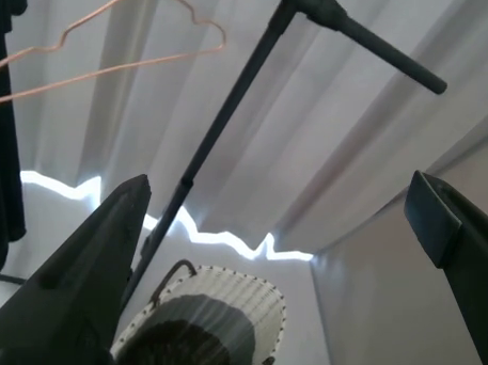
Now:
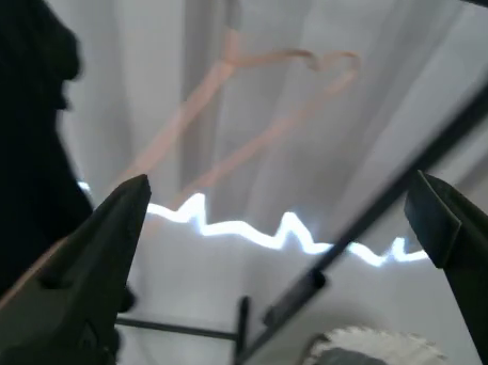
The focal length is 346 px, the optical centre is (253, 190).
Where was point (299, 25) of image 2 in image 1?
[198, 30]
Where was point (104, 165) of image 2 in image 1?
hidden
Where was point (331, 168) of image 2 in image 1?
[216, 158]
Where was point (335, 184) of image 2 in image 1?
[219, 174]
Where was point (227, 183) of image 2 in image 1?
[126, 163]
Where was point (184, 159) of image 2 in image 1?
[88, 134]
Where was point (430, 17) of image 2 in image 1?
[286, 44]
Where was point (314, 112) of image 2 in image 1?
[205, 104]
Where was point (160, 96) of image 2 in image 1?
[77, 69]
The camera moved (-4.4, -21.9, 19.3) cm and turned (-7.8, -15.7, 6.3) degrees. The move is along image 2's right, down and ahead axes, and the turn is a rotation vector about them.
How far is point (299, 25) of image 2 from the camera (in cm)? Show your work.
Match in image 1: (198, 30)
Lens distortion: small
Without the rotation = (198, 30) rotated by (7.8, 15.7, -6.3) degrees = (272, -27)
Disparity in y = -27 - 25 = -52 px
Pixels from centre = -27 - 190 = -217 px
Depth = (focal length * move down - pixels from centre * move ahead) / disparity = (346 * (-21.9) - (-217) * 19.3) / (-52) = (-7577.4 - (-4188.1)) / (-52) = -3389.3 / (-52) = 65.2 cm
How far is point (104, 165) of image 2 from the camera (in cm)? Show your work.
Match in image 1: hidden, so can't triangulate
Depth by eye ≈ 109.0 cm
